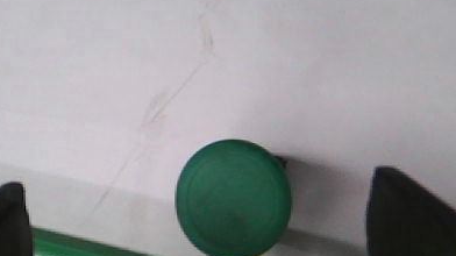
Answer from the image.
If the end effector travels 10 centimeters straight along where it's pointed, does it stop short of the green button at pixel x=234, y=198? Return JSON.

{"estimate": false}

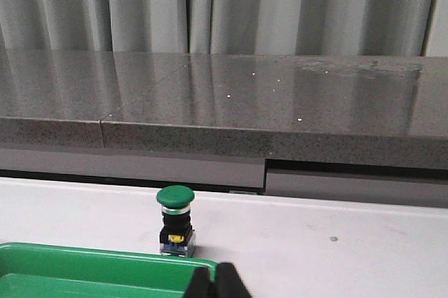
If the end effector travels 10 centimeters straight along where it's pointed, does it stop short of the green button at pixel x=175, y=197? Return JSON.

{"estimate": true}

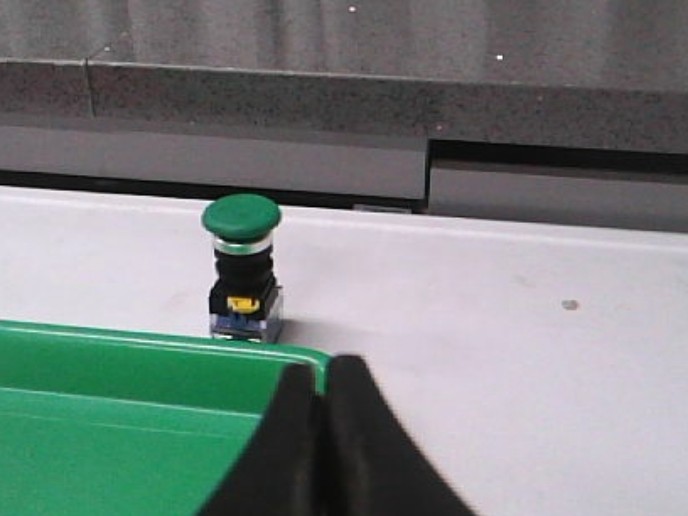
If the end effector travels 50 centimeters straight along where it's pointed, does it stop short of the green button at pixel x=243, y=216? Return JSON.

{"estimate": false}

